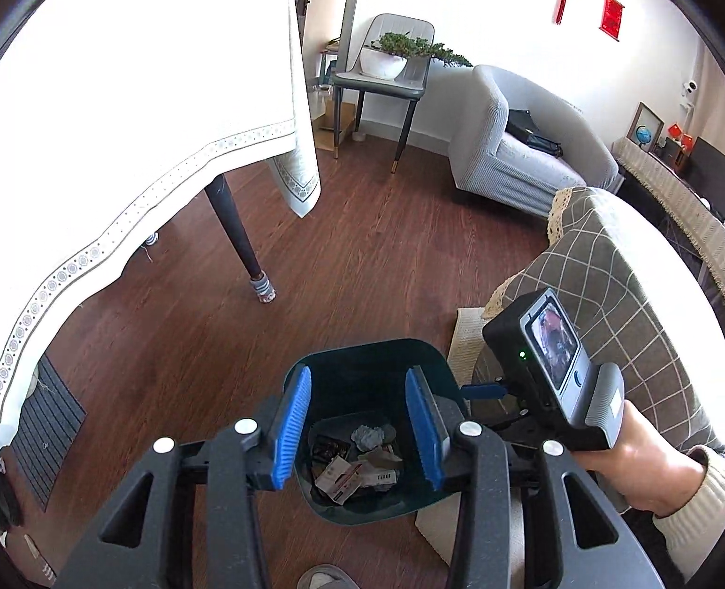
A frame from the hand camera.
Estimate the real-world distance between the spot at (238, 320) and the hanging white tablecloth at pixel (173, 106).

The real-world distance between the spot at (238, 320) and the hanging white tablecloth at pixel (173, 106) is approximately 57.6 cm.

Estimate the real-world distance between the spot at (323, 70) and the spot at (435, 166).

The real-world distance between the spot at (323, 70) and the spot at (435, 166) is approximately 227.4 cm.

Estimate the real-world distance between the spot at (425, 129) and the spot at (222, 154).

The real-world distance between the spot at (425, 129) and the spot at (222, 154) is approximately 154.0 cm.

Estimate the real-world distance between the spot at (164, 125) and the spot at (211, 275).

The real-world distance between the spot at (164, 125) and the spot at (211, 275) is approximately 63.5 cm.

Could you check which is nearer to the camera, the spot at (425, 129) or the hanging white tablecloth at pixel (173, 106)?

The spot at (425, 129) and the hanging white tablecloth at pixel (173, 106) differ in depth, and the closer of them is the hanging white tablecloth at pixel (173, 106).

